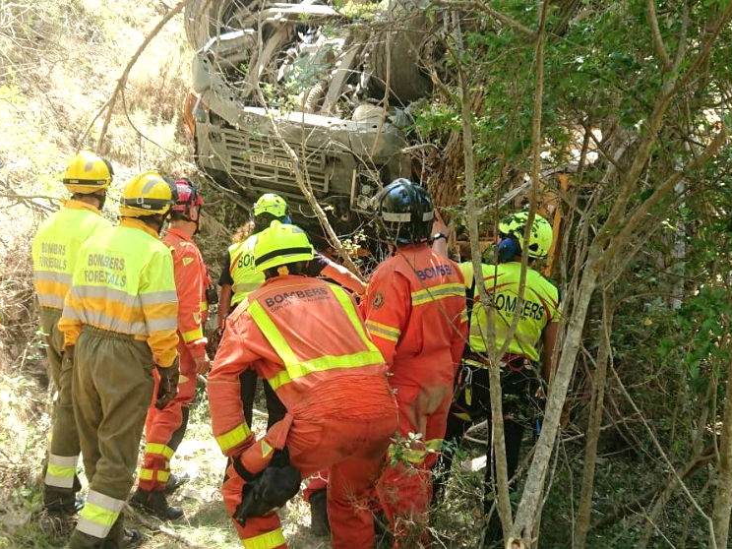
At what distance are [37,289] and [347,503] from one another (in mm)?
2198

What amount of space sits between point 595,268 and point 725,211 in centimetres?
52

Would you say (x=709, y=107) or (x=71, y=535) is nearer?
(x=709, y=107)

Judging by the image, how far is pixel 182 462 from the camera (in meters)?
5.26

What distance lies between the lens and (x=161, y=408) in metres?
4.24

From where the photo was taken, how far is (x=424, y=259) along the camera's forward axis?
13.4ft

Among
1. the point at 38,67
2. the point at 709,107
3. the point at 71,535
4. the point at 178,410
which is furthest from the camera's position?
the point at 38,67

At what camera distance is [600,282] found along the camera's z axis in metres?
2.96

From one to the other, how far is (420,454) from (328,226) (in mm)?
1878

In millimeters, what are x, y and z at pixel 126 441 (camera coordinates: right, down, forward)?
(-1174, 817, 3887)

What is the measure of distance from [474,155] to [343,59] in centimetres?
304

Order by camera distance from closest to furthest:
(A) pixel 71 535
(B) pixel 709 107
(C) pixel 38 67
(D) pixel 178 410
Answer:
(B) pixel 709 107, (A) pixel 71 535, (D) pixel 178 410, (C) pixel 38 67

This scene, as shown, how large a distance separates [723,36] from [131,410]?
9.93 ft

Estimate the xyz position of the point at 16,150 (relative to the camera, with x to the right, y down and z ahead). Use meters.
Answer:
(-3.35, -1.19, 7.57)

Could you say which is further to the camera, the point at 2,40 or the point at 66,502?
the point at 2,40

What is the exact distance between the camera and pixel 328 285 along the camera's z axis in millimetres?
3547

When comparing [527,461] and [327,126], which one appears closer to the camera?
[527,461]

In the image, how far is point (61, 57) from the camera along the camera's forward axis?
978cm

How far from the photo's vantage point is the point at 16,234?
6.36 m

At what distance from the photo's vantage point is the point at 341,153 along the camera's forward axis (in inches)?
245

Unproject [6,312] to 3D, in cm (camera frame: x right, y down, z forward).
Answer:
(-268, 28, 589)

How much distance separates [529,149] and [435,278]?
35.7 inches

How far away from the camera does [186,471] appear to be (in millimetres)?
5138
